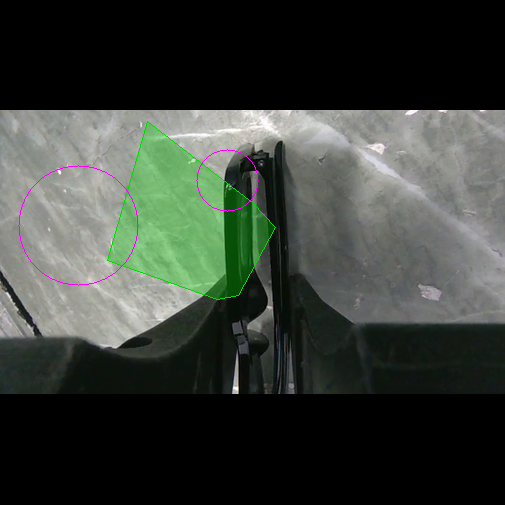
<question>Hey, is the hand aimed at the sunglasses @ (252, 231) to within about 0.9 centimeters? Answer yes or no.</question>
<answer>no</answer>
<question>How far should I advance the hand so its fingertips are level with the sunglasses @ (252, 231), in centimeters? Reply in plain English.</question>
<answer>I'd say 0.9 centimeters.</answer>
